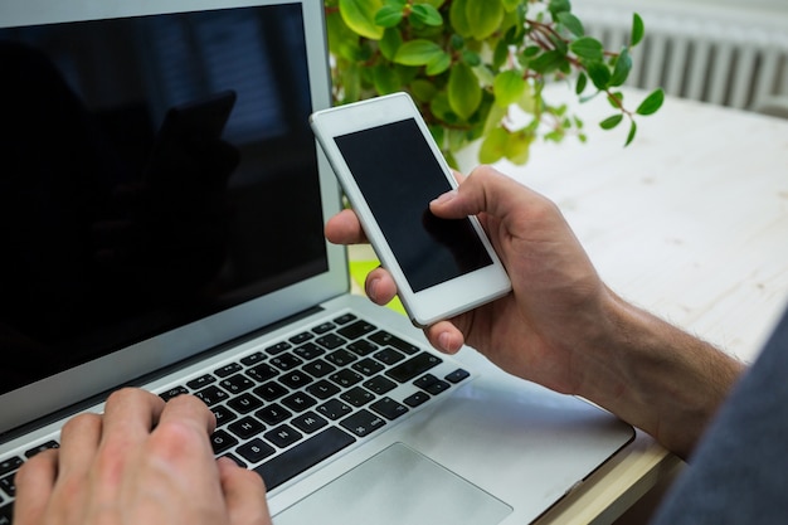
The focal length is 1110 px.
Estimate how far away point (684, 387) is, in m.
0.604
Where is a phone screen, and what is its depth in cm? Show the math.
Location: (408, 200)
Endpoints: (368, 130), (453, 277)
Size in the image = √((453 - 368)² + (277 - 130)²) = 170 px
Real size ≈ 9.6 cm
Depth = focal length × real size / size in the image = 1110 × 9.6 / 170 = 62.7 cm
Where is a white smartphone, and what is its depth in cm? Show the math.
Location: (400, 207)
Endpoints: (350, 103), (466, 310)
Size in the image = √((466 - 350)² + (310 - 103)²) = 237 px
Real size ≈ 13.2 cm
Depth = focal length × real size / size in the image = 1110 × 13.2 / 237 = 61.8 cm
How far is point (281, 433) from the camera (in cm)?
57.6
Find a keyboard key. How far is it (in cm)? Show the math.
Location: (303, 456)
Endpoints: (262, 477), (348, 433)
Size in the image = √((348 - 262)² + (477 - 433)²) = 97 px
Real size ≈ 4.9 cm
Depth = focal length × real size / size in the image = 1110 × 4.9 / 97 = 56.1 cm
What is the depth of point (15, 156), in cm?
56.2
